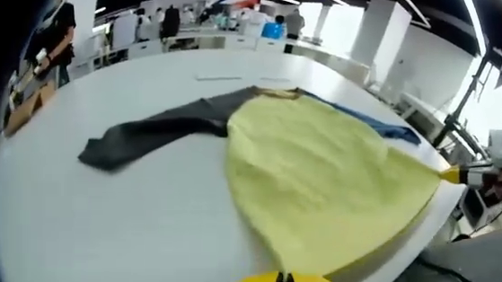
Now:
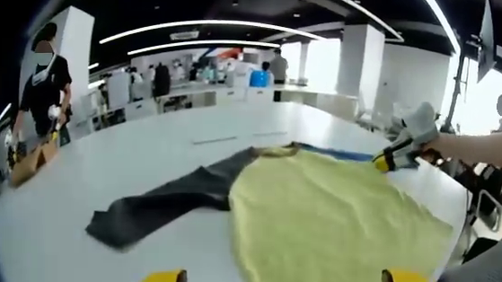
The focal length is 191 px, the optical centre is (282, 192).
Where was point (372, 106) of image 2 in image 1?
[383, 79]
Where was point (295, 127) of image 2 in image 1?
[302, 78]
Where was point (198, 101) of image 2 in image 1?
[206, 44]
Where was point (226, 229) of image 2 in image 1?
[222, 153]
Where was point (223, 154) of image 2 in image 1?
[226, 89]
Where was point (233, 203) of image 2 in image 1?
[232, 130]
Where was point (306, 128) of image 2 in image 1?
[312, 82]
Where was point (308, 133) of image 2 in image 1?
[313, 86]
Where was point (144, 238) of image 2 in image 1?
[136, 159]
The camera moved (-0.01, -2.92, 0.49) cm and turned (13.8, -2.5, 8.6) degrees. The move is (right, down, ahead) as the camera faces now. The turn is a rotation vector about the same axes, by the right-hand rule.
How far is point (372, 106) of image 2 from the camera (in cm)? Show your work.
Match in image 1: (383, 79)
Lens distortion: too large to triangulate
Estimated depth: about 391.0 cm
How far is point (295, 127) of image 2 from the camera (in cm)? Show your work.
Match in image 1: (302, 78)
Lens distortion: too large to triangulate
Estimated depth: about 67.3 cm
